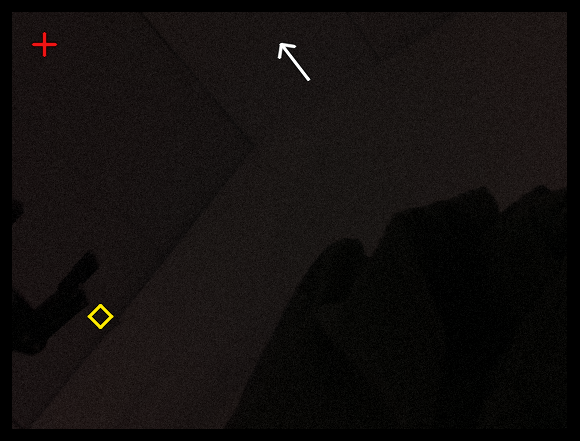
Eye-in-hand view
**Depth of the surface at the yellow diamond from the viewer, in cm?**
92 cm

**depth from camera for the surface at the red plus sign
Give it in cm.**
100 cm

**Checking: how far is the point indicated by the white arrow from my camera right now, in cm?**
109 cm

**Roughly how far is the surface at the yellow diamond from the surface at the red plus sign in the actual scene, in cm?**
52 cm

